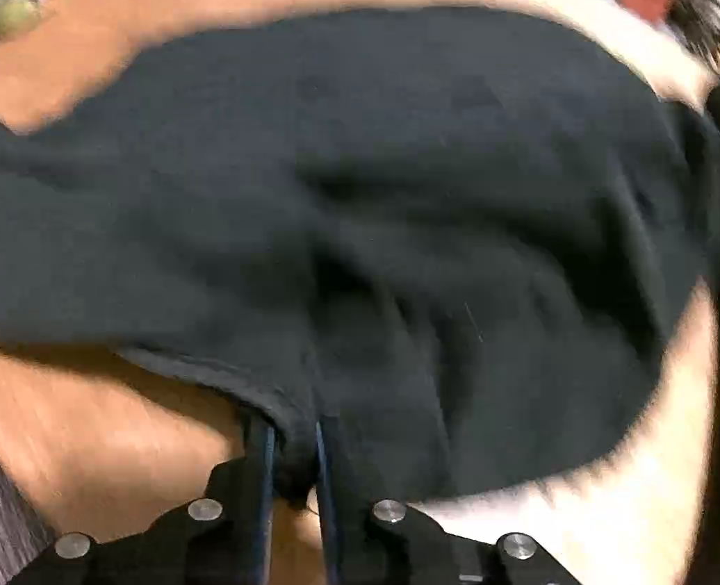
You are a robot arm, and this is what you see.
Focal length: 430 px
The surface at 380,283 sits 0.158 meters from the camera.
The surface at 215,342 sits 0.146 meters from the camera.
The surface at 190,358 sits 0.140 meters from the camera.
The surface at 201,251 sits 0.156 meters from the camera.
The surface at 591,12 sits 0.339 meters from the camera.
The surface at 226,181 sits 0.169 meters from the camera.
